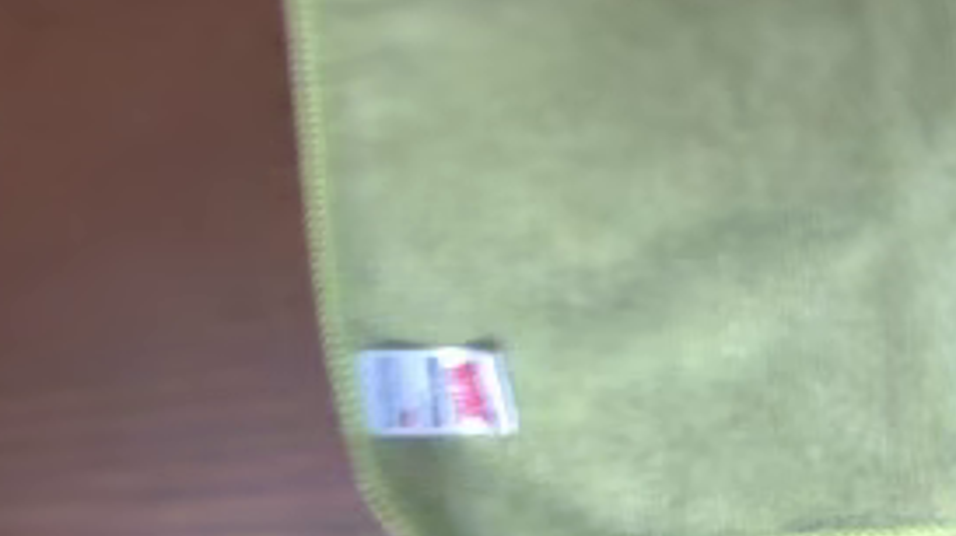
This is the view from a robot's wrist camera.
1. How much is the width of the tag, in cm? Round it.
~2 centimeters
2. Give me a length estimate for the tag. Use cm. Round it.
~4 centimeters
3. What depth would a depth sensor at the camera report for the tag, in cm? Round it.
~28 centimeters
